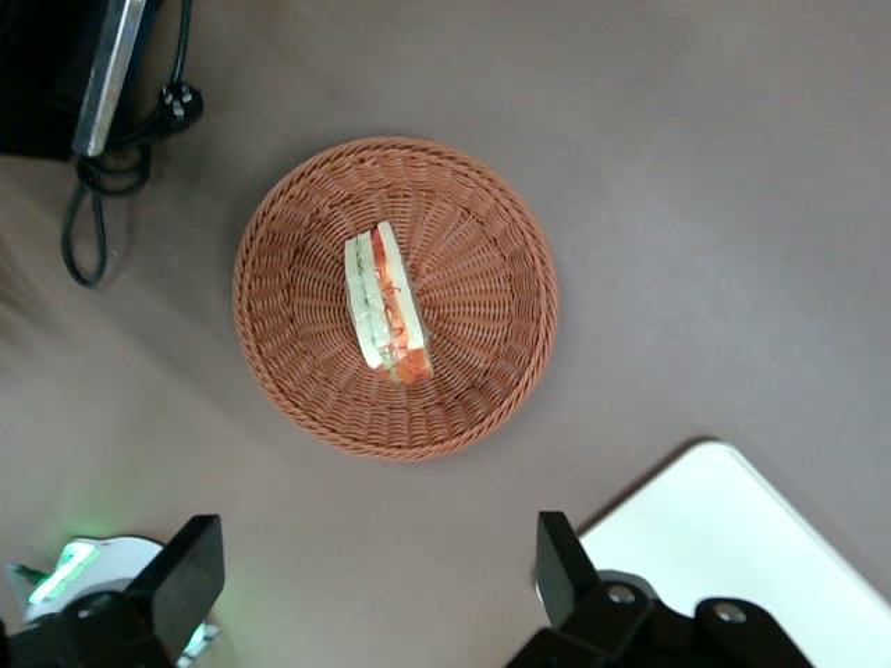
If the left and right halves of the photo were swapped, would the part of the cream tray at (738, 544) end up in the left half? -> yes
To slide the cream tray at (738, 544) away from the centre of the photo, which side of it should you push on, right or left? -> left
Suppose a fan blew on the round reddish-brown basket at (301, 383) from the side that faces away from the centre of the picture. Which way would it get pushed, left or right? -> right
After flipping this image so top swaps with bottom, is the round reddish-brown basket at (301, 383) on the right or left? -> left
